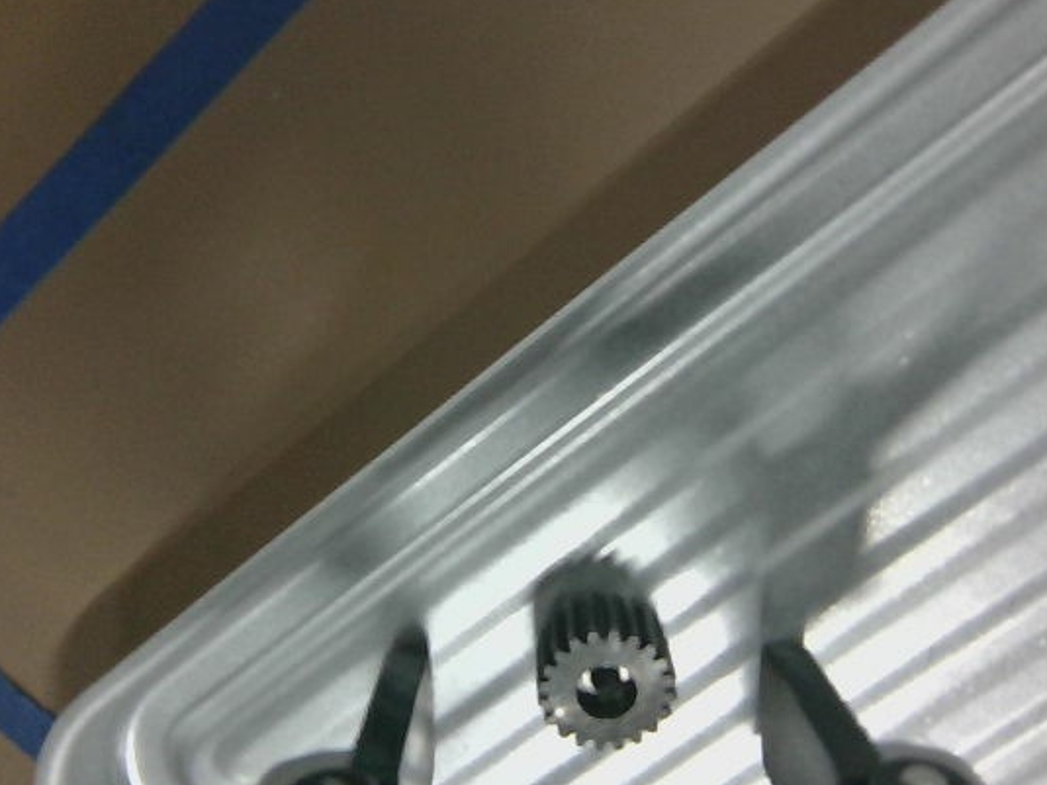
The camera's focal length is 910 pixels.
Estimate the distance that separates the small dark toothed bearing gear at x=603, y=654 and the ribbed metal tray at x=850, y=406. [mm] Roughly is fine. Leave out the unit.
54
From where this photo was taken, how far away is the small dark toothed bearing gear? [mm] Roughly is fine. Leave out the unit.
139
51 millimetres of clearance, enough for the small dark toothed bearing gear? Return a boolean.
true
